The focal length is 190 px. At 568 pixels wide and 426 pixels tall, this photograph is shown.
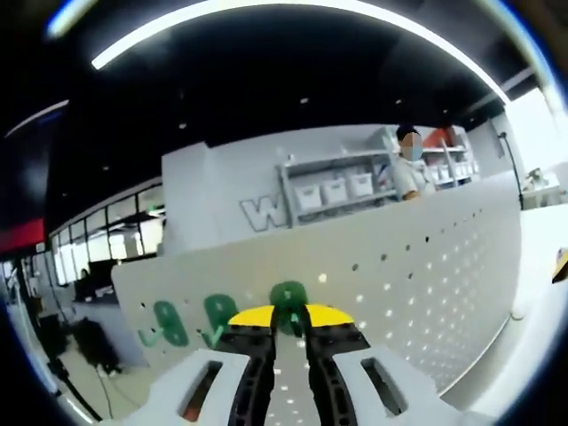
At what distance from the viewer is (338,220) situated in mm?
130

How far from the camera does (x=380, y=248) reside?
0.131 metres

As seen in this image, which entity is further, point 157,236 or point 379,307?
point 157,236

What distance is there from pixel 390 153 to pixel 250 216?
2.119m

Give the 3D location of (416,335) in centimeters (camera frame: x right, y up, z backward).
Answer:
(13.2, -12.0, -12.9)

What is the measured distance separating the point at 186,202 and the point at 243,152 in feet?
3.586

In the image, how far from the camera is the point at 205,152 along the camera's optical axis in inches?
94.80

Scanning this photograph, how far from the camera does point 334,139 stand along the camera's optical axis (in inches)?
108.14

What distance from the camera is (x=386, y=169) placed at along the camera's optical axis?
2.674 m

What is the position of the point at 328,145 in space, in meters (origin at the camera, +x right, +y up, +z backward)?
(0.652, 1.111, -2.730)

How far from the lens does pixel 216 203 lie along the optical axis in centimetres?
243.7

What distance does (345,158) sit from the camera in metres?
2.238

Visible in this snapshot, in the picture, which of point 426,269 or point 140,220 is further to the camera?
point 140,220

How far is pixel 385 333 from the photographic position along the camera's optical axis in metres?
0.127

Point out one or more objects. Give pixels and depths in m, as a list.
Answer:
- white pegboard (417,266): 0.132 m

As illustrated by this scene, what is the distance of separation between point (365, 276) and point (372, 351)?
84 mm

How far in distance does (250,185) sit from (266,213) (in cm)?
46.1

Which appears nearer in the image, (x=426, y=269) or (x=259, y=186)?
(x=426, y=269)
